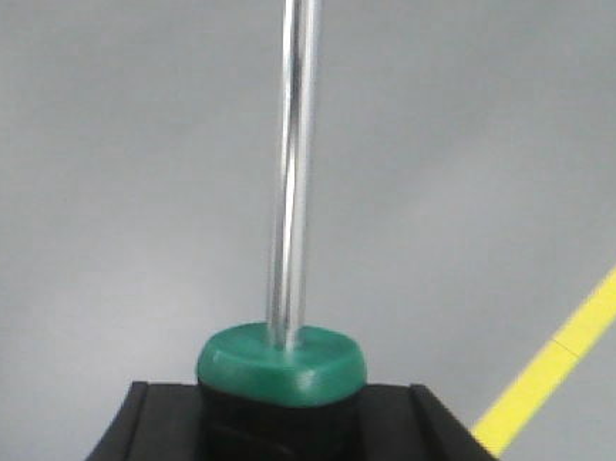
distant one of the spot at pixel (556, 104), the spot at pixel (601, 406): The spot at pixel (556, 104)
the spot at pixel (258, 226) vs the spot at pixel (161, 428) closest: The spot at pixel (161, 428)
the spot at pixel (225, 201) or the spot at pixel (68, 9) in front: The spot at pixel (225, 201)
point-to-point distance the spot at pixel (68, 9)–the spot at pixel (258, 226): 2.9 ft
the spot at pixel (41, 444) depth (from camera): 3.8 ft
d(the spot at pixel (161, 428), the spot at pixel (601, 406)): 4.2 ft
